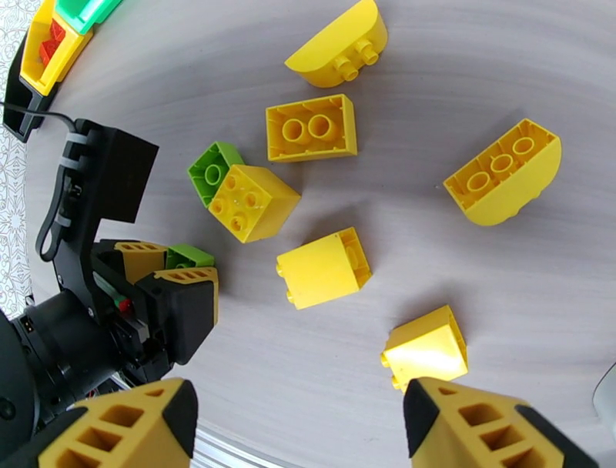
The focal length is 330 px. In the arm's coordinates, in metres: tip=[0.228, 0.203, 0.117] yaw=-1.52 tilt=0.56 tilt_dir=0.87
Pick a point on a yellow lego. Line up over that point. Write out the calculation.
Yellow lego: pixel (510, 174)
Going straight down, the gripper lands at: (386, 302)
Gap right in the picture ≈ 0.066 m
Gap up in the picture ≈ 0.074 m
Picture right, in the arm's axes = (cos(yaw), sin(yaw)) = (cos(-1.52), sin(-1.52)) = (0.051, -0.999)
Picture up, in the arm's axes = (-sin(yaw), cos(yaw)) = (0.999, 0.051)
Move = gap right × picture right + gap up × picture up = 0.066 × (0.051, -0.999) + 0.074 × (0.999, 0.051) = (0.077, -0.062) m
Goal = tip + move = (0.228, 0.203) + (0.077, -0.062) = (0.305, 0.141) m
Length of the move = √(0.077² + (-0.062)²) = 0.099 m
Lined up before the move (within 0.02 m)? 0.099 ≥ 0.02, so no
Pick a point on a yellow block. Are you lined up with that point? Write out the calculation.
Yellow block: pixel (253, 202)
Going straight down, the gripper lands at: (386, 302)
Gap right in the picture ≈ -0.064 m
Gap up in the picture ≈ 0.059 m
Picture right, in the arm's axes = (cos(yaw), sin(yaw)) = (cos(-1.52), sin(-1.52)) = (0.051, -0.999)
Picture up, in the arm's axes = (-sin(yaw), cos(yaw)) = (0.999, 0.051)
Move = gap right × picture right + gap up × picture up = -0.064 × (0.051, -0.999) + 0.059 × (0.999, 0.051) = (0.056, 0.067) m
Goal = tip + move = (0.228, 0.203) + (0.056, 0.067) = (0.284, 0.270) m
Length of the move = √(0.056² + 0.067²) = 0.087 m
Lined up (within 0.02 m)? 0.087 ≥ 0.02, so no
